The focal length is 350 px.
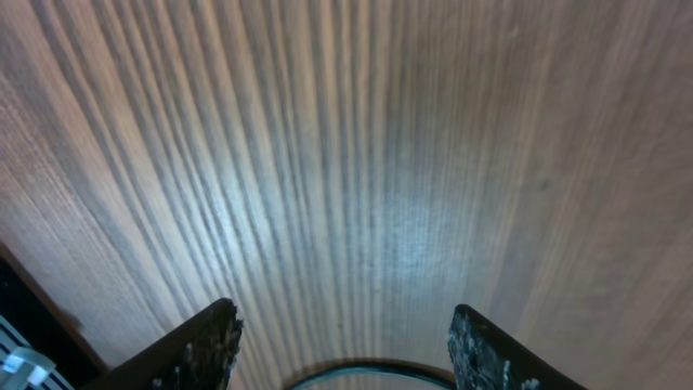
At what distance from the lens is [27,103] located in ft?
0.447

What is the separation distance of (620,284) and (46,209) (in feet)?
0.849

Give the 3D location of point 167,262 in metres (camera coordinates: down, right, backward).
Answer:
(0.034, -0.091, -0.177)

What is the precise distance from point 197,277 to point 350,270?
0.269 feet

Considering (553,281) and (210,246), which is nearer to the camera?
(553,281)

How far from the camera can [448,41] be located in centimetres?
9.8

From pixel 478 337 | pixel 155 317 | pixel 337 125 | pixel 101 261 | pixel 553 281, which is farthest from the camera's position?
pixel 155 317

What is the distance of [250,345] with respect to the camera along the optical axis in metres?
0.208

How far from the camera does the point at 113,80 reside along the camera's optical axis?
0.124 metres

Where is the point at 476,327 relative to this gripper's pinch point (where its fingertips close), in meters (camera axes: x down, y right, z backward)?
(-0.004, 0.030, 0.016)

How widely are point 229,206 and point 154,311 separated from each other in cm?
10.7

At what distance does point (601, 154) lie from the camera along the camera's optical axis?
0.354 ft

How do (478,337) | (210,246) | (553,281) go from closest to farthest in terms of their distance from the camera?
(478,337) → (553,281) → (210,246)

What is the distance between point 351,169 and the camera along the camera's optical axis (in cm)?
12.7

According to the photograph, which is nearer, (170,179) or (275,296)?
(170,179)

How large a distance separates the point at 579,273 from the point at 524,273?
0.020 m

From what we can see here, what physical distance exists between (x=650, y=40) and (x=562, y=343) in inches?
5.14

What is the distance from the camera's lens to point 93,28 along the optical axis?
114mm

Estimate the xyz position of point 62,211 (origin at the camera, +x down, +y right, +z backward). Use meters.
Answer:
(0.008, -0.139, -0.170)

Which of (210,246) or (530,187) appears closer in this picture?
(530,187)

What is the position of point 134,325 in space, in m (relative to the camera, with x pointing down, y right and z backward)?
(0.082, -0.134, -0.220)

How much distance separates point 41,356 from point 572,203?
0.314 metres

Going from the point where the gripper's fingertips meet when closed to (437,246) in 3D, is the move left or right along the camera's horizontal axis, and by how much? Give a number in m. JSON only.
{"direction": "right", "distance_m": 0.037}

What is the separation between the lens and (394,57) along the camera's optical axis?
0.338ft

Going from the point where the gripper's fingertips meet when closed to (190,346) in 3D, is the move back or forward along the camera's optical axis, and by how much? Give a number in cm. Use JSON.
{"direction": "back", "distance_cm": 2.7}

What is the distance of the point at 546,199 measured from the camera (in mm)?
120

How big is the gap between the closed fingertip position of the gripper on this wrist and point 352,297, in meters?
0.073
